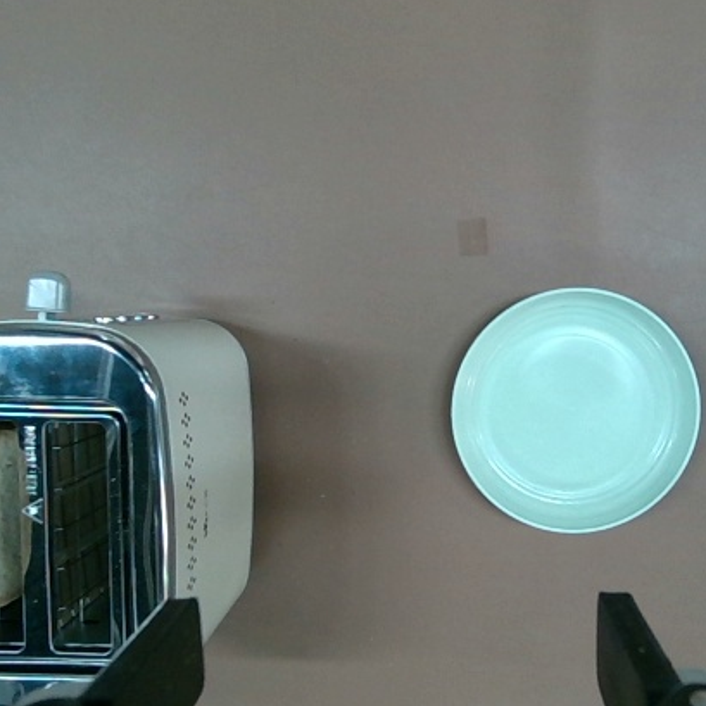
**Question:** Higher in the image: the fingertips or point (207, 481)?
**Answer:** Point (207, 481) is higher in the image.

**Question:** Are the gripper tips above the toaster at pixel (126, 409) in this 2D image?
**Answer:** No.

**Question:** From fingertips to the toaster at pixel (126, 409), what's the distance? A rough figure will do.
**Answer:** Around 27 cm, I'd say.

